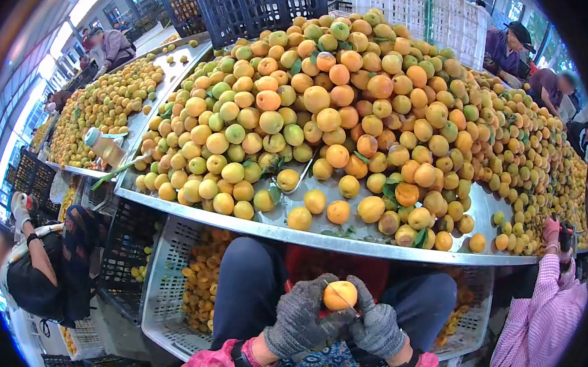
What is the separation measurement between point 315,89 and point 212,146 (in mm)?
255

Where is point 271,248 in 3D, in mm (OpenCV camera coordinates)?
(-45, 131, 399)

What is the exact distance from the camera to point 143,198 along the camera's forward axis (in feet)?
1.427

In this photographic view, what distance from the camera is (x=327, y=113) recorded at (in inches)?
15.81

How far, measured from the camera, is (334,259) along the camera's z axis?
31.09 inches

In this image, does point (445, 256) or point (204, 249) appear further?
point (204, 249)

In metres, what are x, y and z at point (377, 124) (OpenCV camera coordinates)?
(0.181, -0.131, 0.405)

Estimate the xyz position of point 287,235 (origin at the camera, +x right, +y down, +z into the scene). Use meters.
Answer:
(-0.011, 0.095, 0.366)

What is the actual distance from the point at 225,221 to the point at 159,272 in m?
0.442

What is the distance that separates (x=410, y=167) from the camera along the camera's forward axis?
1.224ft

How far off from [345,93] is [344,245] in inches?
12.34

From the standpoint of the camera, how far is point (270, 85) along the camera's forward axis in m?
0.413

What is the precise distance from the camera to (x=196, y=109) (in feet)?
1.464

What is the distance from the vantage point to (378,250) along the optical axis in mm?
343

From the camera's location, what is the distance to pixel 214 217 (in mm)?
401

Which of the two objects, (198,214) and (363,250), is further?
(198,214)

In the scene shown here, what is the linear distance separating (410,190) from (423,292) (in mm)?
210

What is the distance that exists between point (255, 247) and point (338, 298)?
0.182 m

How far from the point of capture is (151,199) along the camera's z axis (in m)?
0.433

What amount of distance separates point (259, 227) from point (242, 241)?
4.4cm

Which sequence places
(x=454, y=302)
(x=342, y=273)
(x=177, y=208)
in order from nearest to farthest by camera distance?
(x=454, y=302), (x=177, y=208), (x=342, y=273)

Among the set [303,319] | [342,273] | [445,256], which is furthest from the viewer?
[342,273]
